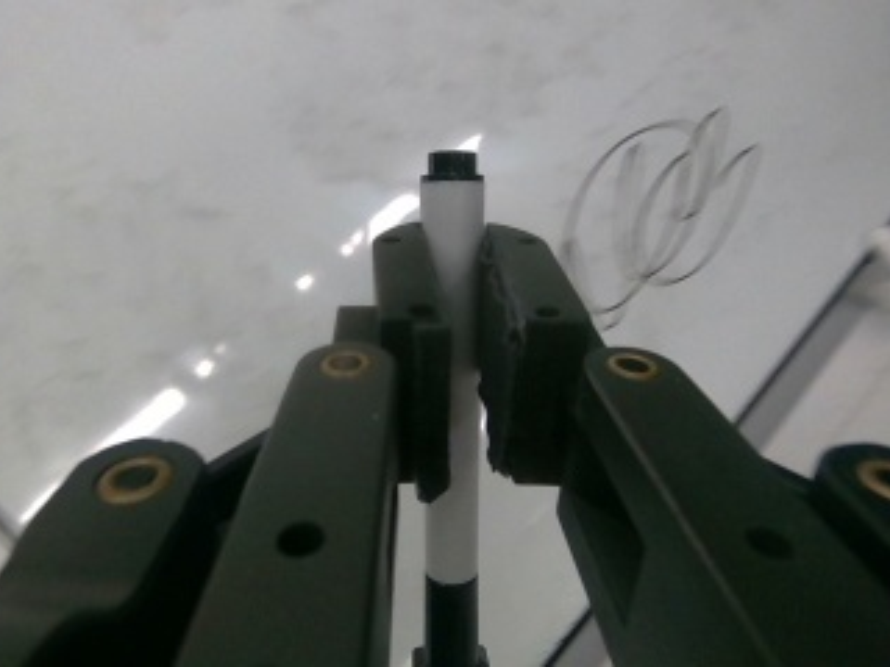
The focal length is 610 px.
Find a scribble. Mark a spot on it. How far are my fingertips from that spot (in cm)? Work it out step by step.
Where the fingertips would meet: pixel (441, 307), depth ≈ 10.8 cm
Scribble: pixel (657, 226), depth ≈ 21.5 cm
Forward = object depth - fingertip depth = 21.5 - 10.8 = 10.7 cm
Right of the fingertips ≈ 8.2 cm
Down from the fingertips ≈ -3.4 cm
Total distance = √(forward² + right² + down²) = √(10.7² + 8.2² + (-3.4)²) = 13.9 cm
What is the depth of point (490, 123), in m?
0.203
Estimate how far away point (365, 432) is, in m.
0.069
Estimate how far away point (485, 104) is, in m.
0.204
